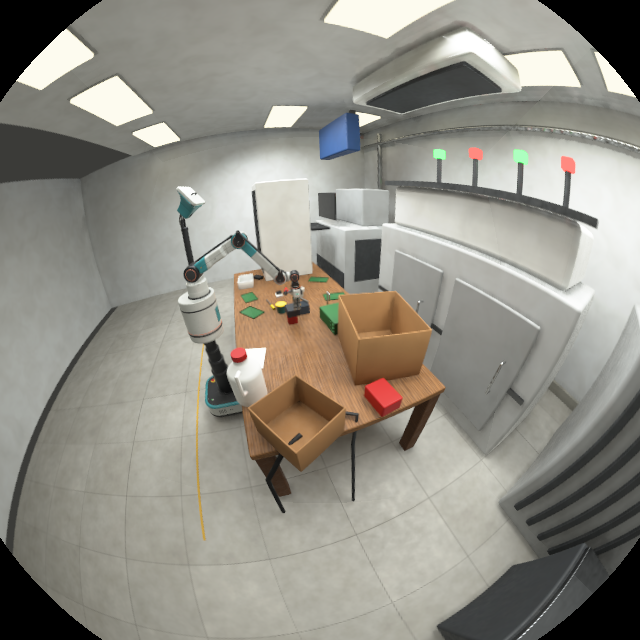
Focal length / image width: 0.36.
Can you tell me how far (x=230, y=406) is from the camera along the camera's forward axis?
188.5cm

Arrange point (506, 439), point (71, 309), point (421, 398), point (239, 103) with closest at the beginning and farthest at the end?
point (421, 398) < point (506, 439) < point (239, 103) < point (71, 309)

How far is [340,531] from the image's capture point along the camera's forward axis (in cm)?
110.5

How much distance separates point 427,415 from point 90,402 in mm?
3796

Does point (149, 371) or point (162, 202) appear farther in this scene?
point (162, 202)

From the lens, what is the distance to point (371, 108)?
2702mm

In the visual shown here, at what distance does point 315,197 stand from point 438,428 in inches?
200.22

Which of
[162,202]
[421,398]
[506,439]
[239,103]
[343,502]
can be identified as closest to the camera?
[421,398]

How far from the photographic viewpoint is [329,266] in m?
4.165

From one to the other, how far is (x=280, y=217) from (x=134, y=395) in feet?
9.056

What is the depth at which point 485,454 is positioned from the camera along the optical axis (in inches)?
55.48

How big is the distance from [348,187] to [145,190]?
471.3 cm

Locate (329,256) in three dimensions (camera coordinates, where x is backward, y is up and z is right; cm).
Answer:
(-408.5, 114.1, 17.1)

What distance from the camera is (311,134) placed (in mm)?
4083

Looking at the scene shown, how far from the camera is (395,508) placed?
1214 mm

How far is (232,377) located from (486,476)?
2062 mm

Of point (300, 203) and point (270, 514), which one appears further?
point (300, 203)

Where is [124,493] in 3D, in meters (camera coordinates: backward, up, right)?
(-1.091, -1.498, -1.687)

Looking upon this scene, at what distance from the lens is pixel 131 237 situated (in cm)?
380.5

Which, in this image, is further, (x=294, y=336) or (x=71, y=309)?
(x=71, y=309)

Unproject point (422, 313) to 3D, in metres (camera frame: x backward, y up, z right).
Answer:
(-2.030, 0.061, 0.954)

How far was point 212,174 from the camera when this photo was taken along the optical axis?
12.759ft

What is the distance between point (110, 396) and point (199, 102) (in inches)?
159.30
